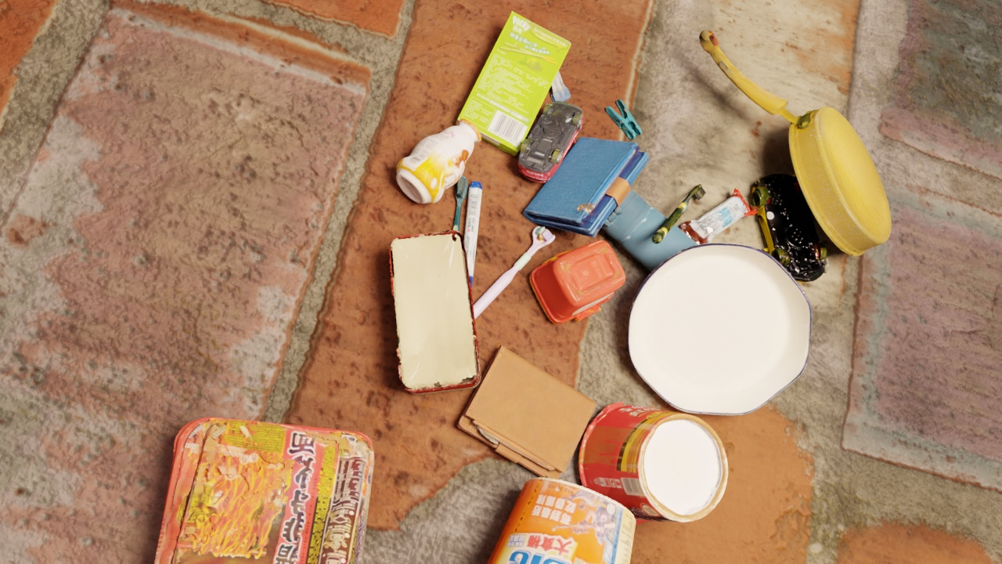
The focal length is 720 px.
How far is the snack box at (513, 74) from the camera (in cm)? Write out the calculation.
Opposite edges: (543, 27), (484, 140)
Actual size across the view: about 15.7 cm
Apparent size = sqrt((543 - 484)^2 + (140 - 27)^2) = 127 px
Depth = focal length * actual size / apparent size = 720 * 15.7 / 127 = 89.0 cm
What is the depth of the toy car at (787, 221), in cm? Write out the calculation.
Opposite edges: (769, 175), (809, 281)
Actual size across the view: about 14.9 cm
Apparent size = sqrt((809 - 769)^2 + (281 - 175)^2) = 113 px
Depth = focal length * actual size / apparent size = 720 * 14.9 / 113 = 94.9 cm
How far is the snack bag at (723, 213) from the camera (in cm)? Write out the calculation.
Opposite edges: (690, 237), (746, 201)
Actual size across the view: about 8.6 cm
Apparent size = sqrt((746 - 690)^2 + (237 - 201)^2) = 67 px
Depth = focal length * actual size / apparent size = 720 * 8.6 / 67 = 92.4 cm
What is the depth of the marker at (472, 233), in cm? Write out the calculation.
Opposite edges: (479, 182), (470, 281)
Actual size across the view: about 11.7 cm
Apparent size = sqrt((479 - 470)^2 + (281 - 182)^2) = 99 px
Depth = focal length * actual size / apparent size = 720 * 11.7 / 99 = 85.1 cm
